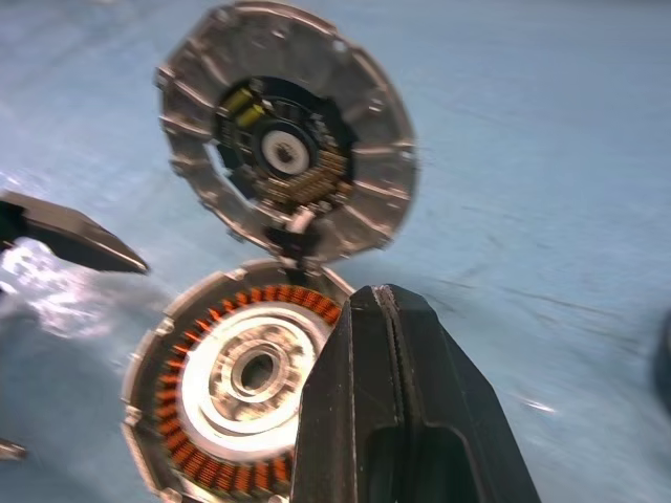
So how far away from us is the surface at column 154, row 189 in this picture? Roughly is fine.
11 inches
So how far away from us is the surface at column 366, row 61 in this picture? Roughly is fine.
4 inches
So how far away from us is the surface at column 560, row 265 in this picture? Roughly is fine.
7 inches
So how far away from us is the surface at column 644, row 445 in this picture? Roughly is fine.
5 inches
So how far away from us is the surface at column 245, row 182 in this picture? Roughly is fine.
6 inches
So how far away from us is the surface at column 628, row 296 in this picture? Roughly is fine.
7 inches
